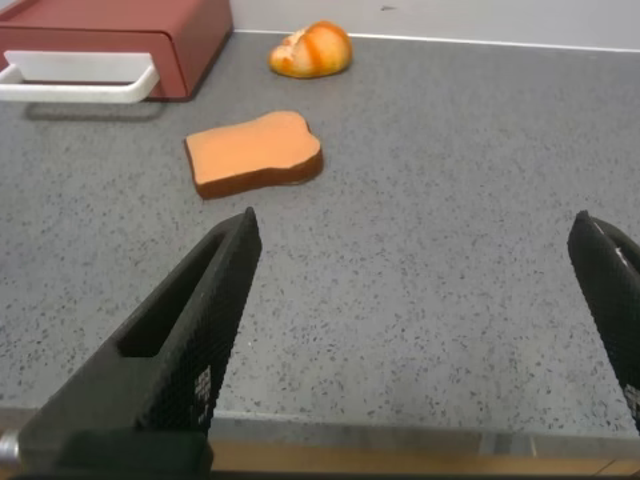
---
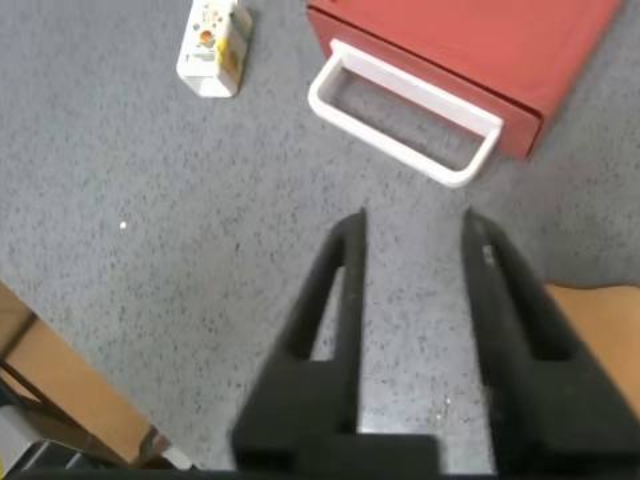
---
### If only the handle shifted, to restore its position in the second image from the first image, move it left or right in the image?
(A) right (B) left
A

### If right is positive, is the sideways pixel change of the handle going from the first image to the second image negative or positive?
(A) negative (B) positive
B

